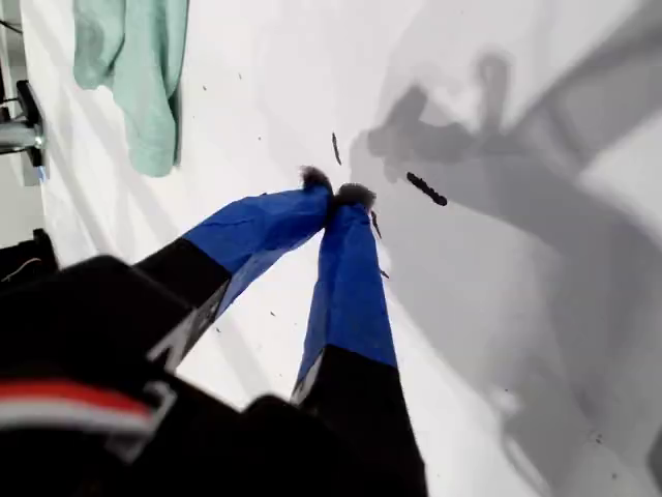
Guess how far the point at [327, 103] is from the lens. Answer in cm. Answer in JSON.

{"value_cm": 18.5}

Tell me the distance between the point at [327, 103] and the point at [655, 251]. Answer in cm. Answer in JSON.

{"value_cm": 11.5}

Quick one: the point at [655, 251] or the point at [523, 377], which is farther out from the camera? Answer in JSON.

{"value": "point at [523, 377]"}

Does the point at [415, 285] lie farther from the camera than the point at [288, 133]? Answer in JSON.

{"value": false}

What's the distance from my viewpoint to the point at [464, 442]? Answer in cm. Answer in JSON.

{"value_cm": 17.8}

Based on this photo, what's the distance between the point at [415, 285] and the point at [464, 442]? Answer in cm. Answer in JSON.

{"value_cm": 5.8}

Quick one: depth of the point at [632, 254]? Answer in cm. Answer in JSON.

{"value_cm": 11.7}

